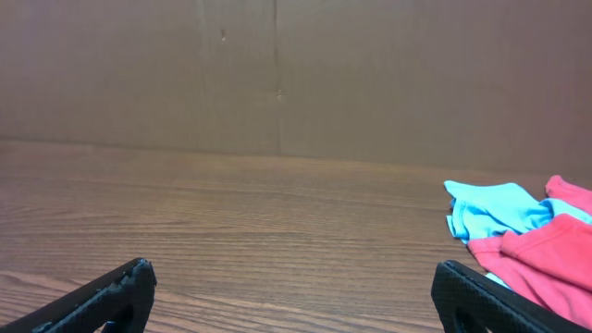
Q: I want to know how far pixel (148,175) is from the camera. Measure in inches. Digits only.
A: 22.3
Q: How far does pixel (148,175) sit from pixel (432,63), in inches? Digits only.
A: 22.0
Q: Quick one: depth of pixel (432,63), in inches? Digits only.
A: 20.9
Q: For this image, determine the depth of pixel (447,143). Measure in inches. Digits only.
A: 23.1
Q: Not the pixel distance, the real one: how far is pixel (263,66) from pixel (459,98), in inches? Digits only.
A: 14.6
Q: Kindly provide the distance between pixel (573,79) and pixel (260,124). Measure in inches. Digits only.
A: 22.2
